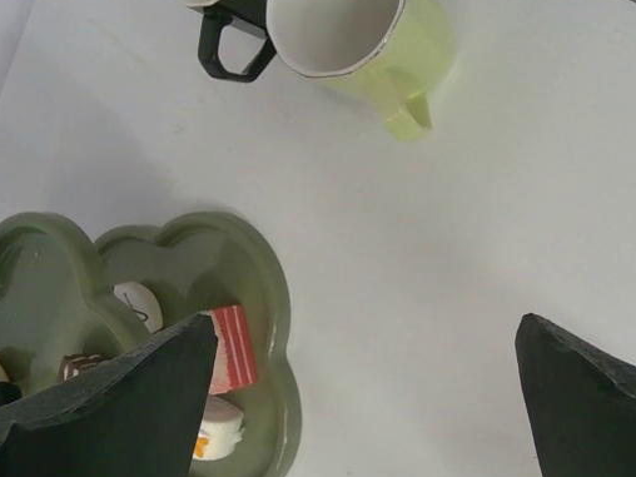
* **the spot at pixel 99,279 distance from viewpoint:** 0.354 metres
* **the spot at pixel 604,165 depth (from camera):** 0.316 metres
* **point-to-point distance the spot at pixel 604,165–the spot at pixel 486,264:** 0.095 metres
